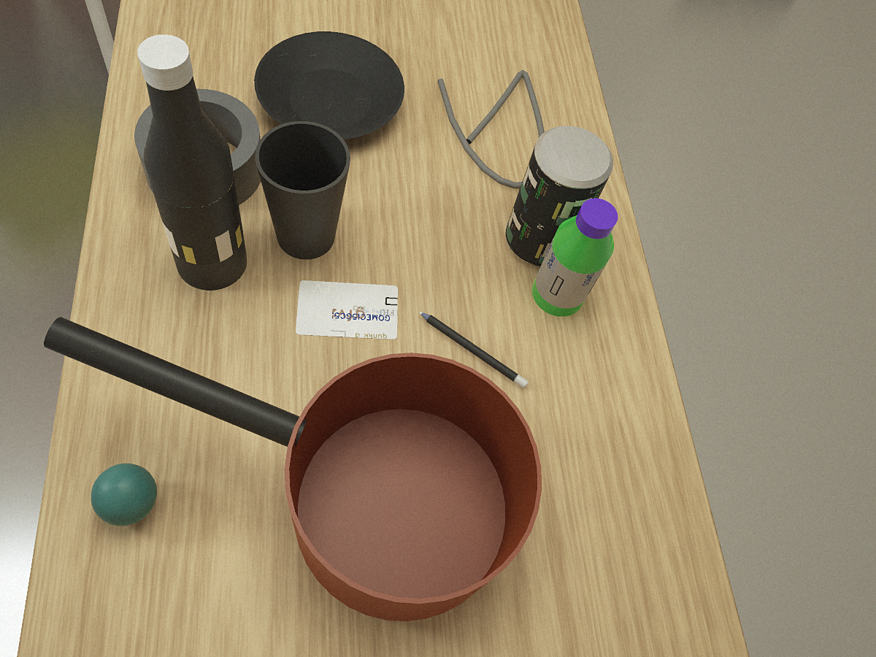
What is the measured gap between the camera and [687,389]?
1.40 meters

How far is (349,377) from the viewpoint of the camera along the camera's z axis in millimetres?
533

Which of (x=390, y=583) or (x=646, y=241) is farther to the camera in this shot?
(x=646, y=241)

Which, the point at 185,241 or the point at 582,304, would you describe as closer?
the point at 185,241

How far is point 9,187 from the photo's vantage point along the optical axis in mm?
1413

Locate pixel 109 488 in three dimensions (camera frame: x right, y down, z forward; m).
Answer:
(-0.225, 0.109, 0.518)

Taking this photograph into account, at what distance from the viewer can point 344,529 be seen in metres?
0.56

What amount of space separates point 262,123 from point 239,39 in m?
0.12

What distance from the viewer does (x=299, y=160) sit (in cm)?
64.3

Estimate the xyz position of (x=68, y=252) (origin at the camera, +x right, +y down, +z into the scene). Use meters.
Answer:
(-0.665, -0.137, 1.364)

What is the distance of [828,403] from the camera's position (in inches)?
55.93

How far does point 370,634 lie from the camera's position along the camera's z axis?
536 mm

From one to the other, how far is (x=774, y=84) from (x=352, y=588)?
70.31 inches

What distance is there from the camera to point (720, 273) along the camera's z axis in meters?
1.53

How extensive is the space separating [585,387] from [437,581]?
0.21m

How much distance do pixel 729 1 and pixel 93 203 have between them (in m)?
1.83

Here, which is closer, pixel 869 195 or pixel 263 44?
pixel 263 44
